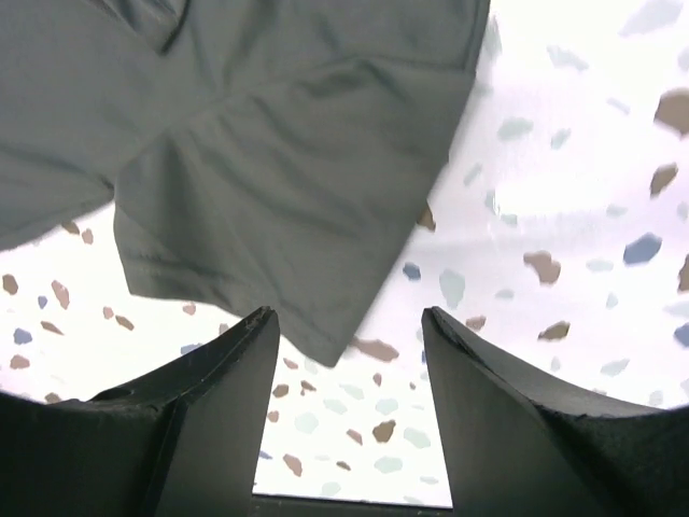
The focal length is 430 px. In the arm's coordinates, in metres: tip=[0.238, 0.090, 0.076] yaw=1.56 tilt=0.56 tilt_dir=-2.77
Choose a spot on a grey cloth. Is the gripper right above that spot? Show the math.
Grey cloth: pixel (266, 139)
Spot straight below the gripper: (381, 254)
Error right in the picture ~ -0.057 m
Error up in the picture ~ 0.054 m
Picture right, in the arm's axes = (cos(yaw), sin(yaw)) = (cos(1.56), sin(1.56)) = (0.011, 1.000)
Picture up, in the arm's axes = (-sin(yaw), cos(yaw)) = (-1.000, 0.011)
Move = error right * picture right + error up * picture up = -0.057 * (0.011, 1.000) + 0.054 * (-1.000, 0.011) = (-0.055, -0.056) m
Target = tip + move = (0.238, 0.090) + (-0.055, -0.056) = (0.183, 0.034) m
Length of the move = sqrt((-0.055)**2 + (-0.056)**2) = 0.078 m
Lined up (within 0.02 m)? 0.078 >= 0.02, so no
